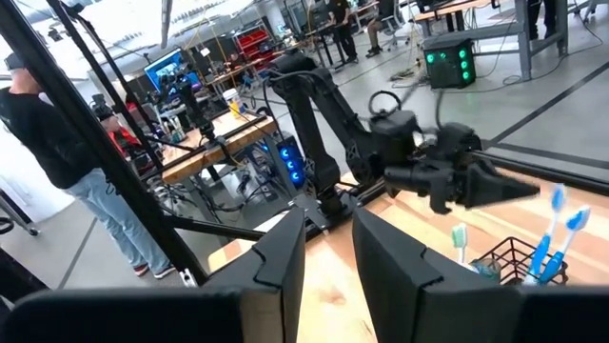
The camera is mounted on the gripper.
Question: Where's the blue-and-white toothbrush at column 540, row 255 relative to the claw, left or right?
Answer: right

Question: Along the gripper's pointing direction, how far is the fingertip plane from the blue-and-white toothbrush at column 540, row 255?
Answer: 23.2 cm

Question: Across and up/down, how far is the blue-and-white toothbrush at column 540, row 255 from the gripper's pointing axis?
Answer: 29.2 cm right, then 18.6 cm down

